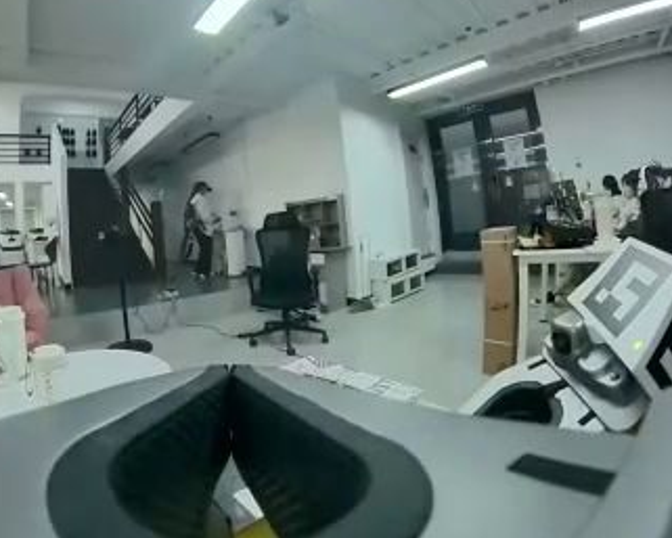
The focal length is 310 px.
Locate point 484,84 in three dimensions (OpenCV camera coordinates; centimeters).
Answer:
(231.8, -251.2, 423.3)

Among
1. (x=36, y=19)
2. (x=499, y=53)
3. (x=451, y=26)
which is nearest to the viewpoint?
(x=36, y=19)

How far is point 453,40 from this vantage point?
123.35 inches

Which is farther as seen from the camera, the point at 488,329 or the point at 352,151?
the point at 352,151

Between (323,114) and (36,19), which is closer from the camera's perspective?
(36,19)

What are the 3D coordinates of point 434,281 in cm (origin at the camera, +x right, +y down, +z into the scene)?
(145.6, 20.1, 494.5)

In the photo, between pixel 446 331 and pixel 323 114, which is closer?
pixel 446 331

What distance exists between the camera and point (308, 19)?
2371 mm

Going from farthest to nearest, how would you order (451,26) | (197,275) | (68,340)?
(197,275) → (451,26) → (68,340)

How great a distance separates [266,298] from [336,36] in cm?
265.7

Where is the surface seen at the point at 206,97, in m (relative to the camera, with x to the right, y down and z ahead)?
(-1.403, -1.977, 3.068)

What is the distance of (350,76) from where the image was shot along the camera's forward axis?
147.19 inches

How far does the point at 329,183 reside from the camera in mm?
3833

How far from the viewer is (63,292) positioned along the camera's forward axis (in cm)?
330.0

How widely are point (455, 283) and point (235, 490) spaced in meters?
4.734

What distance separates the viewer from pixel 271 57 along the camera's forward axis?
9.416 feet

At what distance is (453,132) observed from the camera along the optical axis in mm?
5272

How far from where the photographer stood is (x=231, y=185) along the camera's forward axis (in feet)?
15.902

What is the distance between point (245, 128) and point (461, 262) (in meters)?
4.177

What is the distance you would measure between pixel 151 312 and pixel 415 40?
4.095 meters

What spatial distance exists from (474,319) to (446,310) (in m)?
0.389

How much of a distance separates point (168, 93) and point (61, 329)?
2736mm

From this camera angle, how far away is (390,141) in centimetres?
442.7
